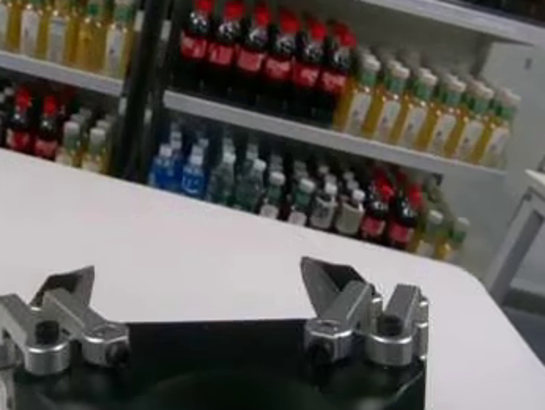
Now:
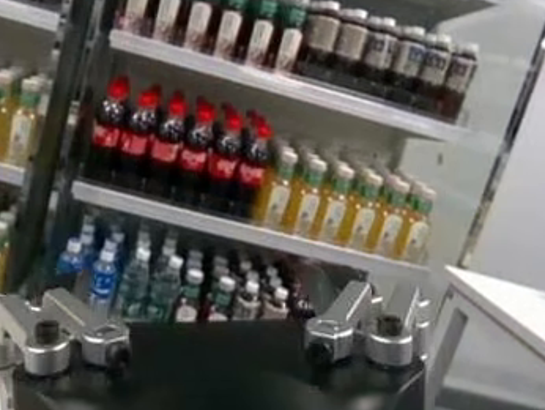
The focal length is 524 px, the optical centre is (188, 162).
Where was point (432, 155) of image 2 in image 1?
[519, 60]
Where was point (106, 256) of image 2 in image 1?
[195, 159]
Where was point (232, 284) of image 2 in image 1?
[311, 186]
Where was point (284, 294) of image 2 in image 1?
[361, 195]
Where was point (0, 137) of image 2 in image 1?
[96, 51]
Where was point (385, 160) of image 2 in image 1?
[467, 65]
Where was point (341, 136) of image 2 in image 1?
[423, 42]
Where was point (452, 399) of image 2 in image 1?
[520, 301]
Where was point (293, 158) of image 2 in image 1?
[375, 65]
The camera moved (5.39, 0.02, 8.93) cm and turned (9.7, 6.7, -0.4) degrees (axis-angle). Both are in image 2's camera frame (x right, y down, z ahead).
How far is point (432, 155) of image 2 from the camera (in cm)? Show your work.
Match in image 1: (519, 60)
Lens distortion: small
Without the rotation = (519, 60) rotated by (-9.7, -6.7, 0.4) degrees = (434, 155)
Parallax in x = 434 - 432 = 2 px, too small to triangulate
Depth by eye ≈ 140.5 cm
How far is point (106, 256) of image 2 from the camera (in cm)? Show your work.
Match in image 1: (195, 159)
Lens distortion: small
Without the rotation = (195, 159) rotated by (-9.7, -6.7, 0.4) degrees = (133, 249)
Parallax in x = 133 - 106 = 27 px
Pixels from centre = 133 - 188 = -55 px
Depth = (focal length × move right - pixels from centre × move ahead) / parallax = (524 × 5.39 - (-55) × 8.93) / 27 = (2824.36 - (-491.15)) / 27 = 3315.51 / 27 = 122.8 cm
